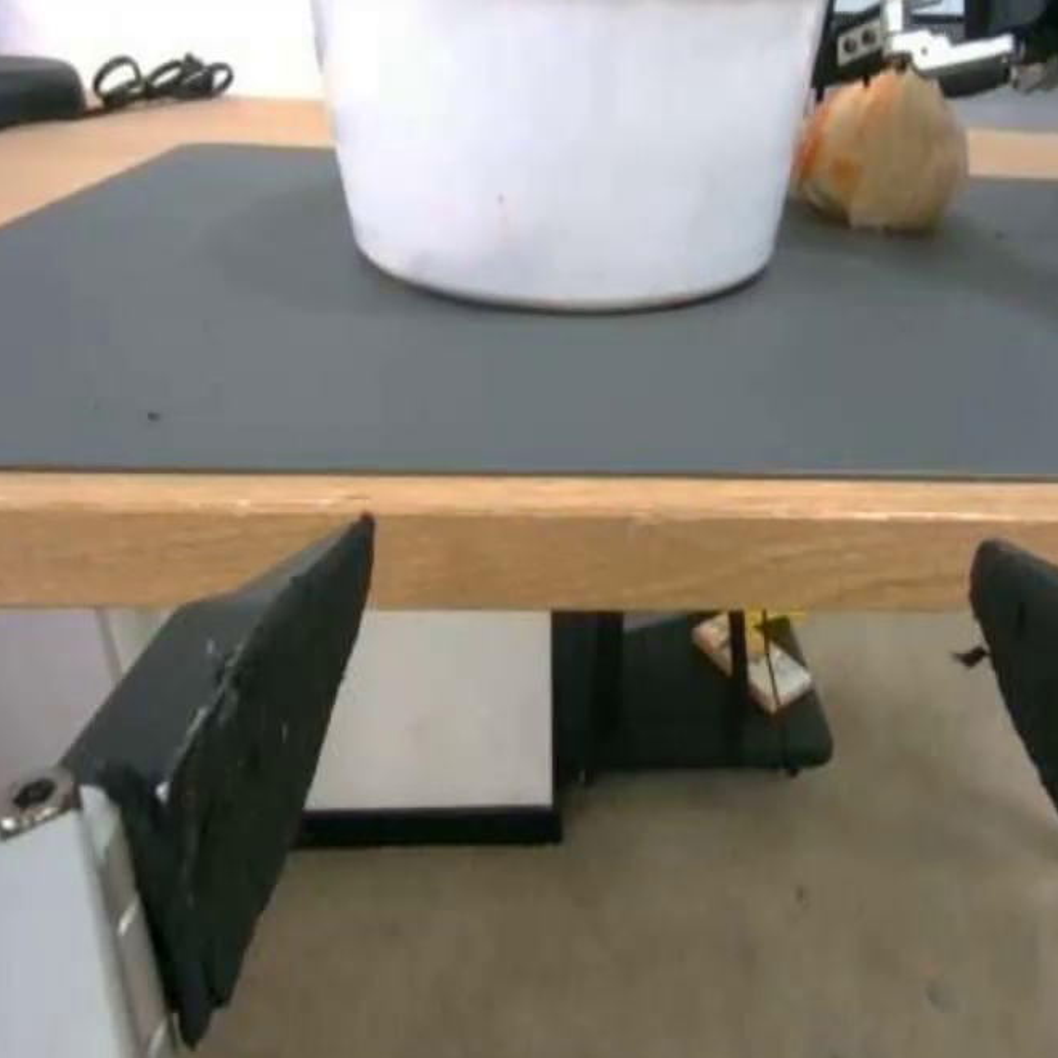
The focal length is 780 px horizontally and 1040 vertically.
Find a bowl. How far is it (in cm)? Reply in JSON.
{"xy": [562, 137], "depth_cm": 26.5}
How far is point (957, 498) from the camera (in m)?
0.22
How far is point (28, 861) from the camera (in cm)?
7.0
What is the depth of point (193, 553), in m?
0.21
